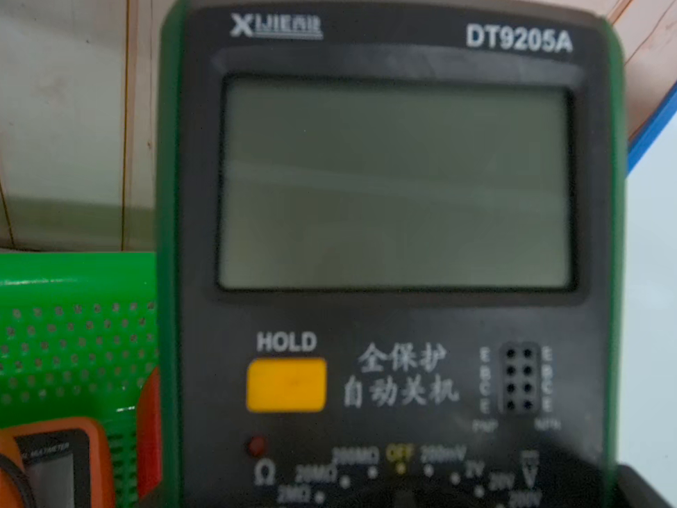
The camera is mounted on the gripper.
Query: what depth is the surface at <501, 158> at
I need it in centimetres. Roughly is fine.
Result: 7 centimetres
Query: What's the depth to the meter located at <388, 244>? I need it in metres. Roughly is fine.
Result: 0.07 metres
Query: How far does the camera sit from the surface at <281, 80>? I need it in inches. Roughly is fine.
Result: 3 inches
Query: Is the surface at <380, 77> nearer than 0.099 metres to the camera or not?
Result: Yes
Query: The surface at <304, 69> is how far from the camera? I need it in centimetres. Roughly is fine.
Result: 7 centimetres
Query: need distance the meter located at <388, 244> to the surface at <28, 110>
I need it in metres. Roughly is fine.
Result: 0.25 metres
